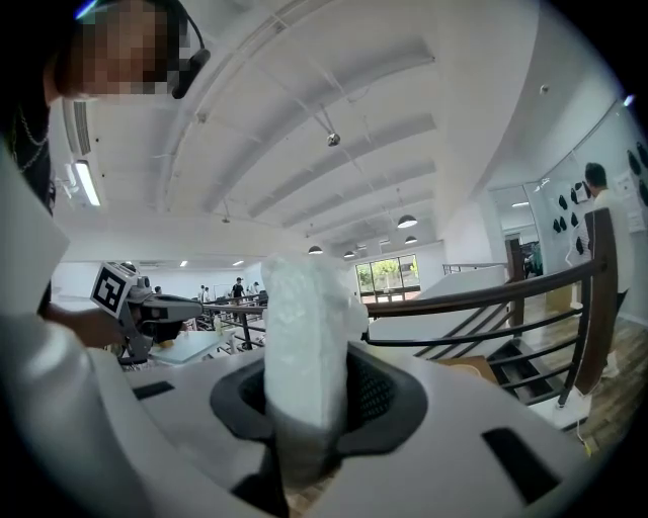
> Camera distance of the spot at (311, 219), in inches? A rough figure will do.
Approximately 214 in.
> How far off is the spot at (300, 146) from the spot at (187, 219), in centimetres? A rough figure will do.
Approximately 375 cm.
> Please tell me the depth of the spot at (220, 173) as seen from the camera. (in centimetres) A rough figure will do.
Approximately 260 cm.
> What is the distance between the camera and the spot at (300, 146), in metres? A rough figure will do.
Approximately 2.51 m.
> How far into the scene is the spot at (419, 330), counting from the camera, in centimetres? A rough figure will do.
Approximately 170 cm.
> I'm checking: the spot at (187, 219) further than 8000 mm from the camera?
No.
